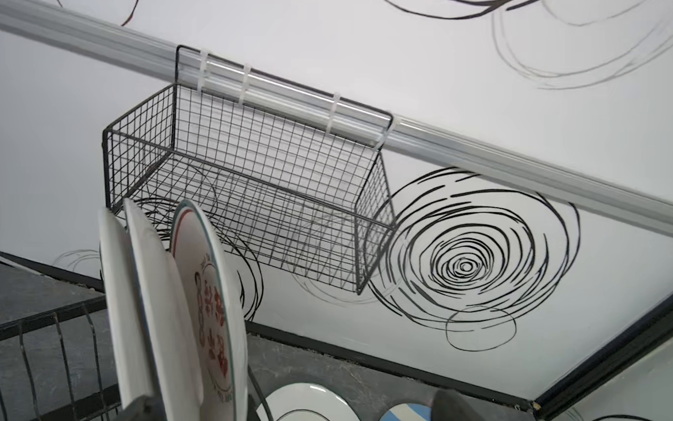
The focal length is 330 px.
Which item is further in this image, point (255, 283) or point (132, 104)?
point (255, 283)

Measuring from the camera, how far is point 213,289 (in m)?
0.190

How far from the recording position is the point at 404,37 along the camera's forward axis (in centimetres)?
39.1

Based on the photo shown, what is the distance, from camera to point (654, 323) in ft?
1.913

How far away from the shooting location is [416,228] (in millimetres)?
534

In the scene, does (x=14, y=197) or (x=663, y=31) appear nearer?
(x=663, y=31)

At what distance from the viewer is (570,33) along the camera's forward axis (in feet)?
1.281

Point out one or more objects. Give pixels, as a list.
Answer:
- black mesh wall basket (243, 192)

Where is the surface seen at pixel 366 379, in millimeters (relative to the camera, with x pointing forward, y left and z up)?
(617, -52, -292)

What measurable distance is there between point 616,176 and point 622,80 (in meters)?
0.119

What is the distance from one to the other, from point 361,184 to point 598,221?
1.126ft

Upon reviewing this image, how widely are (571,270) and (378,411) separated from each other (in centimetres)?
37.6

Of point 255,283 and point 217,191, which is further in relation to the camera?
point 255,283

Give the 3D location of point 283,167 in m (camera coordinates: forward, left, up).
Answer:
(0.451, 0.075, 0.055)

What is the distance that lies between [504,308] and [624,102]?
1.090 feet

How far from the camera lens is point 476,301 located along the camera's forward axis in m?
0.607

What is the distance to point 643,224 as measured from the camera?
20.29 inches

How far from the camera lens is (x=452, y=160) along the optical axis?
433 mm
